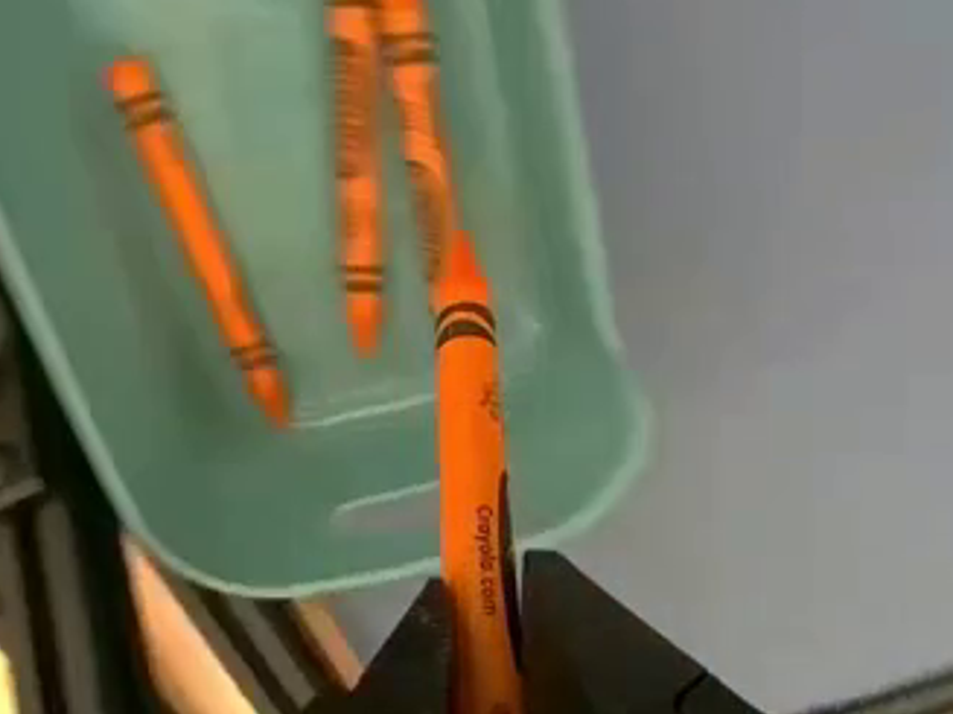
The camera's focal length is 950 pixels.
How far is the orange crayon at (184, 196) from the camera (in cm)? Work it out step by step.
Real size ≈ 9.0 cm
Endpoints: (121, 59), (288, 422)
Size in the image = √((288 − 121)² + (422 − 59)²) = 400 px
Distance = focal length × real size / size in the image = 950 × 9.0 / 400 = 21.4 cm
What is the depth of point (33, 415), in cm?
18.7
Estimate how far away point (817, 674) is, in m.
0.285
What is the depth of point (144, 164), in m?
0.212
